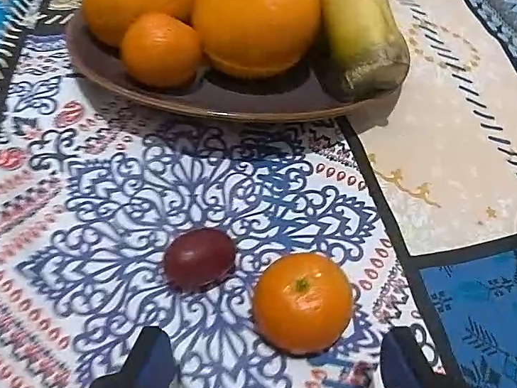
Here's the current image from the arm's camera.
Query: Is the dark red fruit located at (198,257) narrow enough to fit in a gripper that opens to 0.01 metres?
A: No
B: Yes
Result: A
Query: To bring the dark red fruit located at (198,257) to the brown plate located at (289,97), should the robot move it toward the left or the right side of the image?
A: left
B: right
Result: B
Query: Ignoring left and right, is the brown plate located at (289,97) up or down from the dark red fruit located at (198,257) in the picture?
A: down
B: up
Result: B
